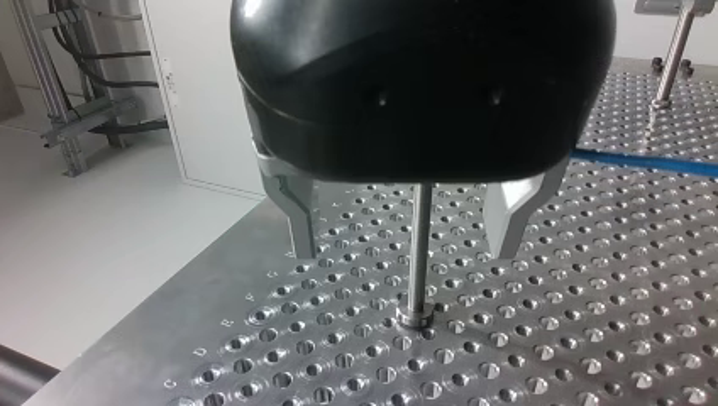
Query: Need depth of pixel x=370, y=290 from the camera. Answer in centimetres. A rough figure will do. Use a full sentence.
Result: Relative to the camera, pixel x=370, y=290 sits at a depth of 28 centimetres.
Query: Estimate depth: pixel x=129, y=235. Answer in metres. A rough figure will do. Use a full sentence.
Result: The range from the camera to pixel x=129, y=235 is 1.52 metres.
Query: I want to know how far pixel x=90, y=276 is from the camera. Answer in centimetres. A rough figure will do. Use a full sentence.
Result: Along the camera's viewing axis, pixel x=90, y=276 is 137 centimetres out.
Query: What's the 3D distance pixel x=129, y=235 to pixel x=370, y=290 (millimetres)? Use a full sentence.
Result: Going straight from pixel x=129, y=235 to pixel x=370, y=290 covers 1425 millimetres.
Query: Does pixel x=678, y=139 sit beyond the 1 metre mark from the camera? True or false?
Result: false
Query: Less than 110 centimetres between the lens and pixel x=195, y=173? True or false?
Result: false
